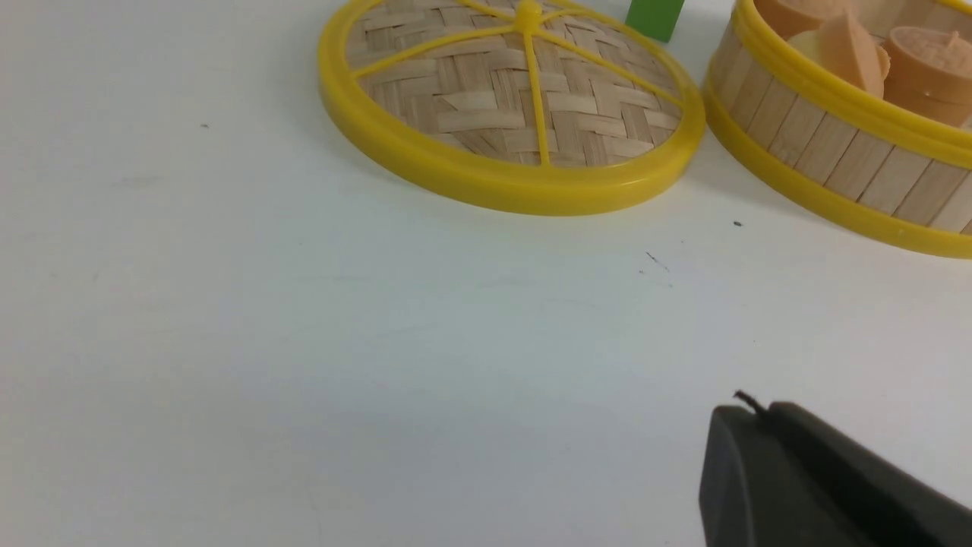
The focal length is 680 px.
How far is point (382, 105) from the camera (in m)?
0.342
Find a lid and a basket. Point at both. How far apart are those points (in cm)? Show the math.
Lid: pixel (521, 105), depth ≈ 34.5 cm
Basket: pixel (859, 158), depth ≈ 34.9 cm
Difference in the image plane ≈ 17.3 cm
Depth difference = 34.9 - 34.5 = 0.4 cm
Total distance = sqrt(difference in the image plane^2 + depth difference^2) = sqrt(17.3^2 + 0.4^2) = 17.3 cm
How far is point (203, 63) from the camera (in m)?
0.373
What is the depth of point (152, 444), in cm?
21.5
